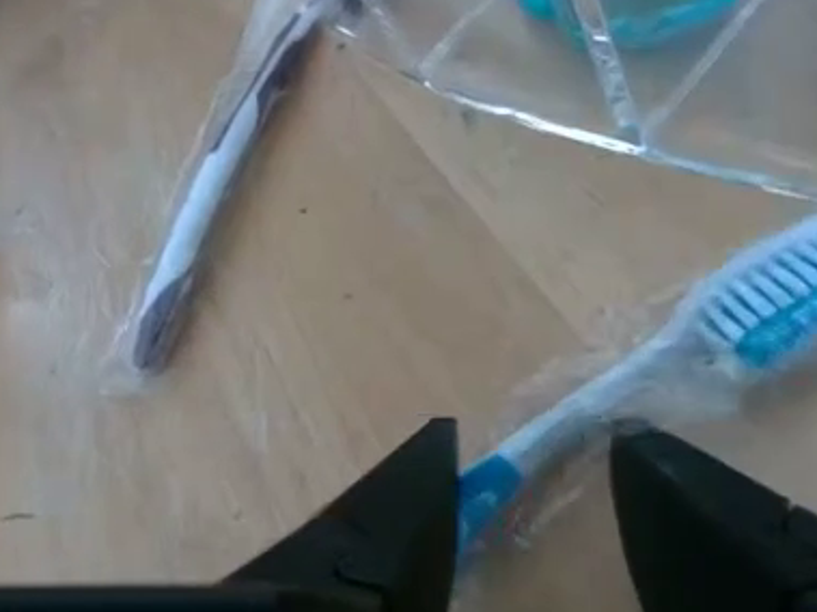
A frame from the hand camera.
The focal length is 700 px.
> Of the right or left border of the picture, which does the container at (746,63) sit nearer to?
Right.
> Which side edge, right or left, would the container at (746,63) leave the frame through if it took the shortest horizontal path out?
Right.
